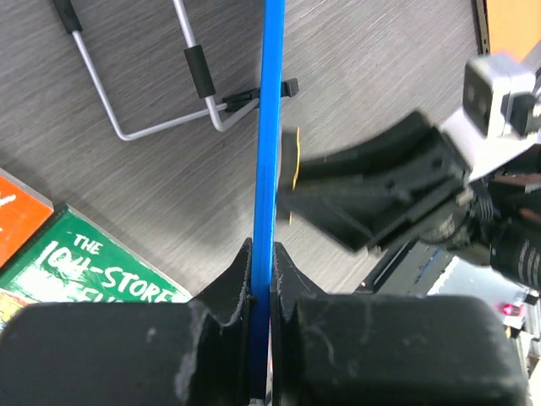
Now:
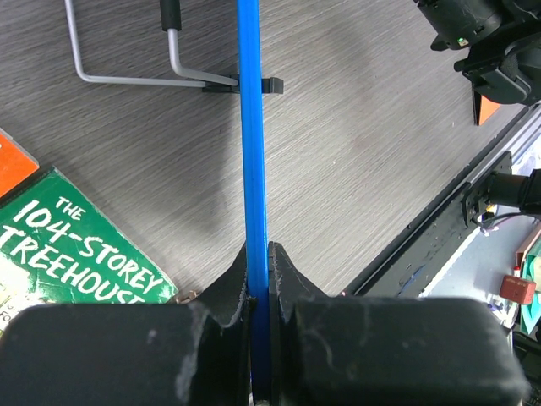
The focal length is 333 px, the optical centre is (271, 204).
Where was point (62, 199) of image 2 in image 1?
[79, 236]
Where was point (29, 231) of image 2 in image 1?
[52, 271]
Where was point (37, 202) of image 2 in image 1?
[56, 243]
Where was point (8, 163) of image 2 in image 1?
[25, 212]
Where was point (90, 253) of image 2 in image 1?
[112, 283]
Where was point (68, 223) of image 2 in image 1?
[88, 258]
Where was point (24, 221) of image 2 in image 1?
[47, 262]
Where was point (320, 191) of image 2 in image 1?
hidden
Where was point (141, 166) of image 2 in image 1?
[150, 190]
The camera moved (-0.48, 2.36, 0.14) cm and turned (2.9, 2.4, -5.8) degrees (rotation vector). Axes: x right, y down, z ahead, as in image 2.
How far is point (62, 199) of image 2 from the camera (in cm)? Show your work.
Same point in image 1: (79, 236)
Lens distortion: small
With the camera's turn undone = (79, 236) rotated by (-2.9, -2.4, 5.8) degrees = (56, 233)
Shift in y = 233 - 199 = 34 px
Pixels from centre = 233 - 204 = 29 px
Depth = (focal length × move down - pixels from centre × move ahead) / shift = (333 × 2.36 - 29 × 0.14) / 34 = (785.88 - 4.06) / 34 = 781.82 / 34 = 23.0 cm
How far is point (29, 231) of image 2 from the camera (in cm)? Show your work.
Same point in image 1: (52, 271)
Lens distortion: small
With the camera's turn undone = (52, 271) rotated by (-2.9, -2.4, 5.8) degrees = (22, 267)
Shift in y = 267 - 231 = 36 px
Pixels from centre = 267 - 204 = 63 px
Depth = (focal length × move down - pixels from centre × move ahead) / shift = (333 × 2.36 - 63 × 0.14) / 36 = (785.88 - 8.82) / 36 = 777.06 / 36 = 21.6 cm
